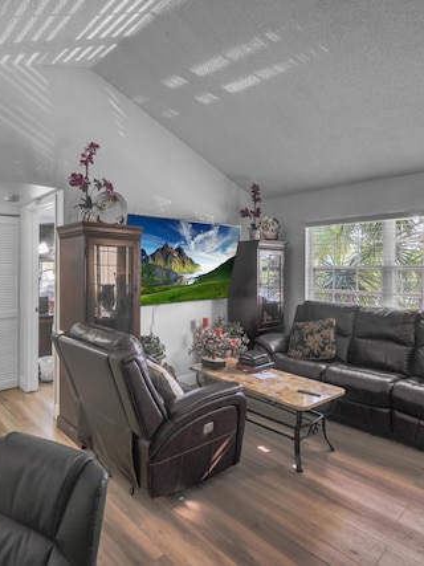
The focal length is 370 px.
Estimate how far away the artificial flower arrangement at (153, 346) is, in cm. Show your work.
Edge pixels: (143, 335), (161, 362)
True span ≈ 31.0 cm
Span in pixels = √((161 − 143)² + (362 − 335)²) = 32 px
Depth = focal length × true span ÷ span in pixels = 370 × 31.0 ÷ 32 = 358.4 cm
